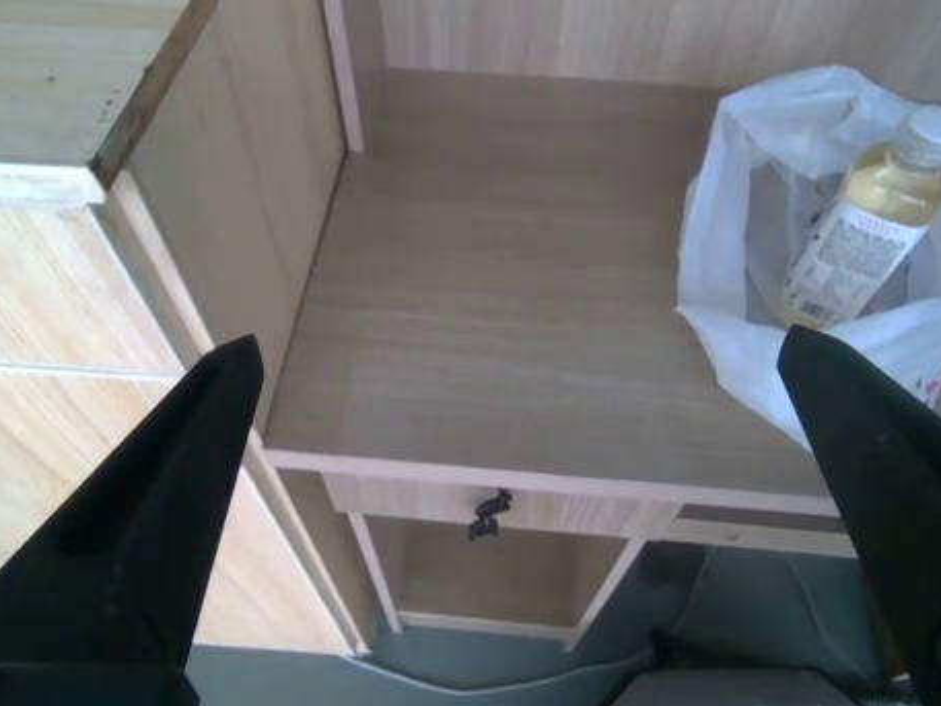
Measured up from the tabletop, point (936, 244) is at 57 millimeters.
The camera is 436 millimeters above the tabletop.
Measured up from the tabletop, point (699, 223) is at 66 millimeters.
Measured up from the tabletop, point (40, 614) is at 360 millimeters.
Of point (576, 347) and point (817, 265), point (576, 347) is lower.
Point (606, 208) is 0 millimeters above the tabletop.
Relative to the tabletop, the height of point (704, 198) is 73 millimeters.
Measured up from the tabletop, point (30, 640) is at 361 millimeters.
